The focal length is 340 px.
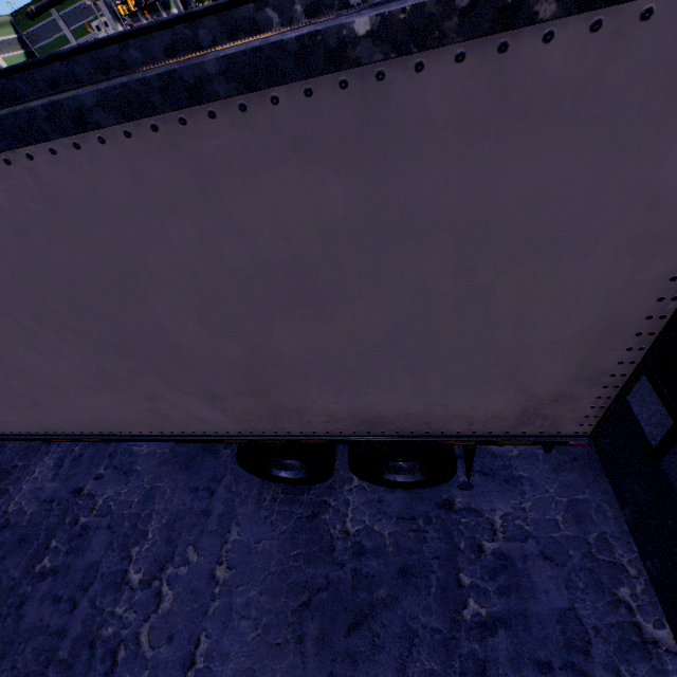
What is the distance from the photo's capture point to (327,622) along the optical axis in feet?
10.4

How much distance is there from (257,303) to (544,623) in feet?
11.6

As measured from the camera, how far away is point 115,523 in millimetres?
4344

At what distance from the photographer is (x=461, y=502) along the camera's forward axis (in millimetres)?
3594

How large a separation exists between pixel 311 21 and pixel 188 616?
4.75 metres

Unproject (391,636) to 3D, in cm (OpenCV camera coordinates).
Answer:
(48, 265, 301)

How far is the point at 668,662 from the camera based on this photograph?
8.38 ft

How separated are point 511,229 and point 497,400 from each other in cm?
133

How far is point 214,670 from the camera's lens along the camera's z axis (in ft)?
10.3

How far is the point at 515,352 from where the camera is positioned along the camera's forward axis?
196cm

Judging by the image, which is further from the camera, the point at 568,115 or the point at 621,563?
the point at 621,563

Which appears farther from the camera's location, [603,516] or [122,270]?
[603,516]

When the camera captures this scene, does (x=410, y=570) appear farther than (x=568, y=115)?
Yes

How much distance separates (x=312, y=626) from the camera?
3184 millimetres

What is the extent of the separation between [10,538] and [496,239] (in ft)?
22.0

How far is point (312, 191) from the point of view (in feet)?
4.53

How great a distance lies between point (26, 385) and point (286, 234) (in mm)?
2908

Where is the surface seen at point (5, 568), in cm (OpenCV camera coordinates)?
(-420, 290, 427)

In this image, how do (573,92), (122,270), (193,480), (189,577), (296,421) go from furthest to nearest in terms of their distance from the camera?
(193,480) → (189,577) → (296,421) → (122,270) → (573,92)

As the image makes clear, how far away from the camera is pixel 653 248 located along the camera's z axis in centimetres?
141

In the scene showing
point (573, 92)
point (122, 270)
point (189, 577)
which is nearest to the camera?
point (573, 92)

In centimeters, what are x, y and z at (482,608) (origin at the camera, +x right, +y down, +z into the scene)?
(128, 239, 300)

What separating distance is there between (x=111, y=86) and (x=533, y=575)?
439cm
